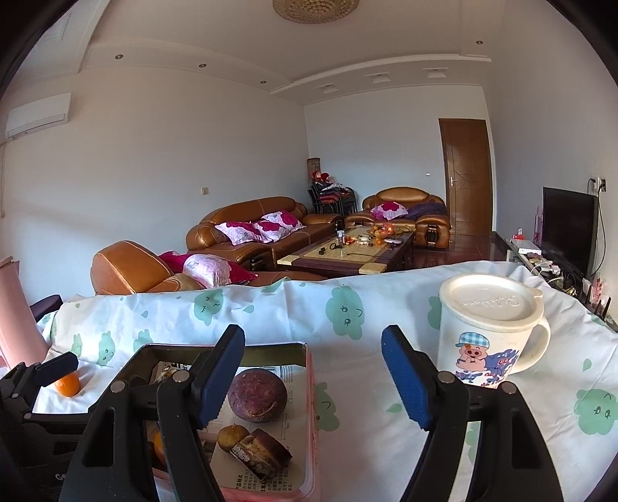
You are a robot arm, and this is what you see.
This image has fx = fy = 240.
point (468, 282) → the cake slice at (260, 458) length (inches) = 9
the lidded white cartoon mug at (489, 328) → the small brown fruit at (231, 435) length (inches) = 8
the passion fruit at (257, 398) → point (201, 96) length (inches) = 135
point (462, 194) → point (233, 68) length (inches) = 161
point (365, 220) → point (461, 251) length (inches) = 58
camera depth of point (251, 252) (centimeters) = 211
